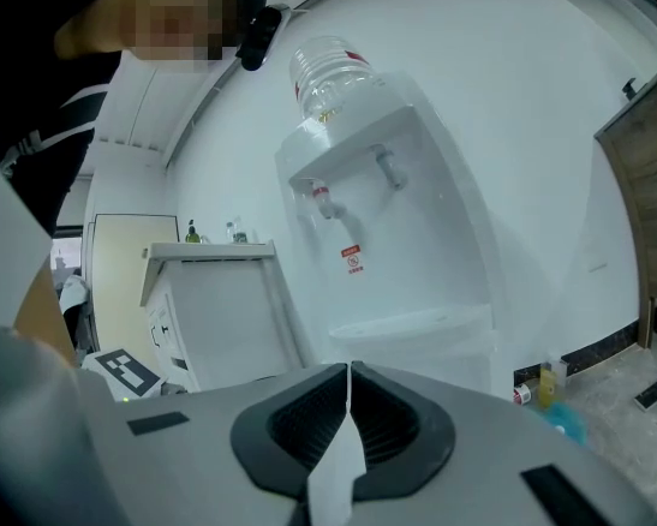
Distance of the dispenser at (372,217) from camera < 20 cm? no
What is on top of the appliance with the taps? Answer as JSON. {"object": "clear plastic water bottle", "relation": "on", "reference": "water dispenser"}
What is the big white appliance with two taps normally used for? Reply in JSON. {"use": "dispensing drinking water"}
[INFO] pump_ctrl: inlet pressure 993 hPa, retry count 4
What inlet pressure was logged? 993 hPa
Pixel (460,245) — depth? 19.6 cm
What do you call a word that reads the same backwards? A palindrome
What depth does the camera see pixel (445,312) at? 20.2 cm
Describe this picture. A wide-angle view from a gripper shows a white water dispenser against a white wall, with a white cabinet to its left and part of a person at the upper left.
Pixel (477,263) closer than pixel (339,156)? yes
